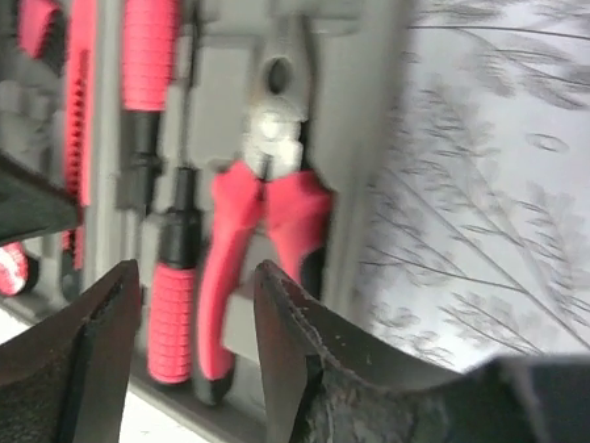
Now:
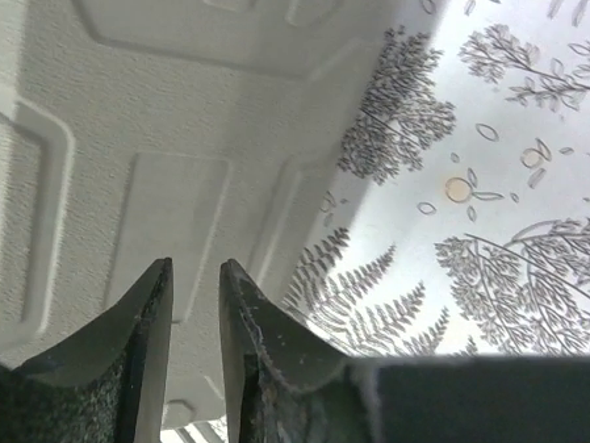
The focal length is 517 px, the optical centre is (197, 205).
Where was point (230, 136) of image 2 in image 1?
moved
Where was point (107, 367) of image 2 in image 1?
on the gripper
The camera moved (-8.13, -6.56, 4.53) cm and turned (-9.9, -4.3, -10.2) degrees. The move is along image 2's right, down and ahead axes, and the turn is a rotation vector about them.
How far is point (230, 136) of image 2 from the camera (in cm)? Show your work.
In image 1: it moved, so can't triangulate
Estimated depth ≈ 16.0 cm
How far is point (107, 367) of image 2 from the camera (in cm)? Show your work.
In image 1: it moves with the camera, so can't triangulate
Estimated depth ≈ 7.1 cm
